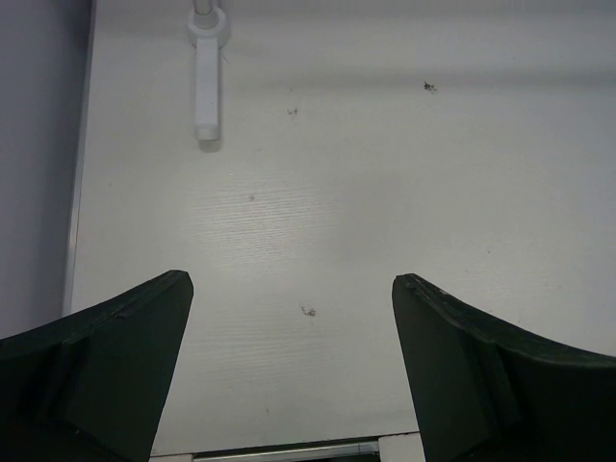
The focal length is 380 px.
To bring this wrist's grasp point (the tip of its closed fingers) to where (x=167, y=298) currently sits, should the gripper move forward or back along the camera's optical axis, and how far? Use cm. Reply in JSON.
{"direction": "back", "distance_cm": 2.4}

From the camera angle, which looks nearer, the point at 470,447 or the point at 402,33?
the point at 470,447

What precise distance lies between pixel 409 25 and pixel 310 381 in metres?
0.519

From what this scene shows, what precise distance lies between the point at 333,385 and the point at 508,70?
1.628ft

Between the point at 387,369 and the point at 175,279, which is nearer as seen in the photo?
the point at 175,279

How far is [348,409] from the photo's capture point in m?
0.417

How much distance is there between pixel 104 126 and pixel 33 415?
1.739 ft

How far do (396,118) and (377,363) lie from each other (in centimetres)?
32.0

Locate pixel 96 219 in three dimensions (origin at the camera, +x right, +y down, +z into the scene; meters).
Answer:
(-0.264, -0.021, 0.474)

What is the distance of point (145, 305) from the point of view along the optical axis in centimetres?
10.8

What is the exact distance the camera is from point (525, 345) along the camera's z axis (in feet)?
0.247

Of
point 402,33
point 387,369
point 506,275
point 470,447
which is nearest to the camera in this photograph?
point 470,447

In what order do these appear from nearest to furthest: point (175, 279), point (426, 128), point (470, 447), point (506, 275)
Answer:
1. point (470, 447)
2. point (175, 279)
3. point (506, 275)
4. point (426, 128)

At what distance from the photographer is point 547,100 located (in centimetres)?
52.3

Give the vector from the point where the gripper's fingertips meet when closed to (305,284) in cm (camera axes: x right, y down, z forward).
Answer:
(0.7, 4.0, 30.4)

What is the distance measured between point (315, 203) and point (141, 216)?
22.1 centimetres

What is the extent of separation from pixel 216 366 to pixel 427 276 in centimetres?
27.1

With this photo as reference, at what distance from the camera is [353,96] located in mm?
523

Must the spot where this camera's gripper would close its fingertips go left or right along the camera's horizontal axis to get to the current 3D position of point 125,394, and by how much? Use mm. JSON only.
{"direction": "left", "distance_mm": 41}

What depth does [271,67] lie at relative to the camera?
21.05 inches

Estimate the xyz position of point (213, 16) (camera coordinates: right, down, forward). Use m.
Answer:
(-0.126, -0.303, 0.514)

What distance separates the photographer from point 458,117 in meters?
0.515

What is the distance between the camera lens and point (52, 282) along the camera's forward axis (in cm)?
45.7

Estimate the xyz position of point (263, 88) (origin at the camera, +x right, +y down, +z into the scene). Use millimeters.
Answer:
(-58, -208, 526)

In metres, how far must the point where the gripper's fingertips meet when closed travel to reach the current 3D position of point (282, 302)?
0.305

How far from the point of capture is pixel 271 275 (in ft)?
1.497

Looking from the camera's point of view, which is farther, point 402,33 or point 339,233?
point 402,33
